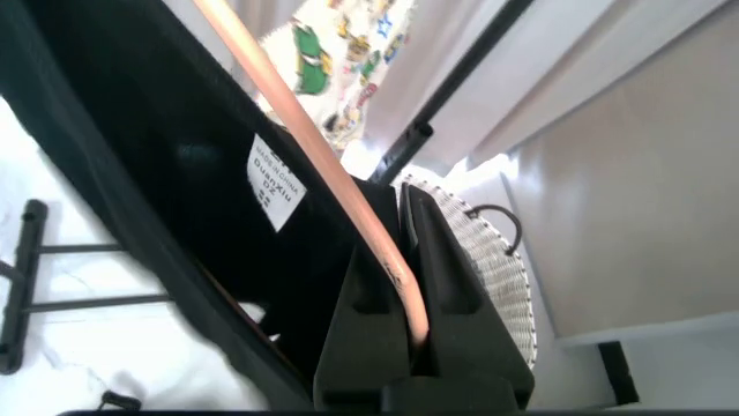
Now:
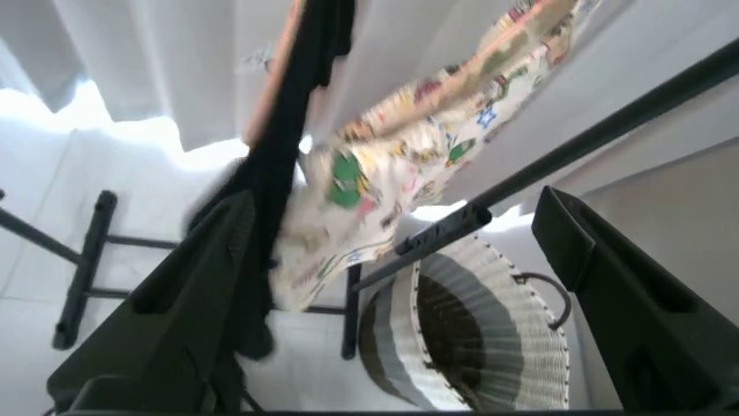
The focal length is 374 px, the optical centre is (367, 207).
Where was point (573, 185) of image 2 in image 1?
[506, 132]
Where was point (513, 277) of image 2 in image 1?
[465, 214]
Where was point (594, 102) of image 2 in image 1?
[510, 39]
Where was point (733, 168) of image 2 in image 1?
[636, 95]
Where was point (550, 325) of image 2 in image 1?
[506, 252]
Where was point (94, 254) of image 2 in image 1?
[29, 268]
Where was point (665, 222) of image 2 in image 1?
[590, 155]
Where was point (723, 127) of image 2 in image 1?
[621, 56]
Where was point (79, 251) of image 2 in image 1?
[11, 264]
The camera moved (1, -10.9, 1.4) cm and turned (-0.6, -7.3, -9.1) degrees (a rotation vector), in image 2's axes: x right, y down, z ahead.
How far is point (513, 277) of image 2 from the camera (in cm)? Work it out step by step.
Same point in image 1: (465, 214)
Lens distortion: small
Without the rotation = (465, 214) rotated by (0.6, 7.3, 9.1) degrees = (516, 230)
Shift in y = 230 − 277 = -47 px
Pixels from centre = 230 − 207 = 23 px
Depth = (focal length × move down − pixels from centre × move ahead) ÷ shift = (374 × (-10.9) − 23 × 1.4) ÷ (-47) = (-4076.6 − 32.2) ÷ (-47) = -4108.8 ÷ (-47) = 87.4 cm
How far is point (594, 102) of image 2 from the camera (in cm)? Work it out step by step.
Same point in image 1: (510, 39)
Lens distortion: small
Without the rotation = (510, 39) rotated by (0.6, 7.3, 9.1) degrees = (596, 54)
Shift in y = 54 − 102 = -48 px
Pixels from centre = 54 − 207 = -153 px
Depth = (focal length × move down − pixels from centre × move ahead) ÷ shift = (374 × (-10.9) − (-153) × 1.4) ÷ (-48) = (-4076.6 − (-214.2)) ÷ (-48) = -3862.4 ÷ (-48) = 80.5 cm
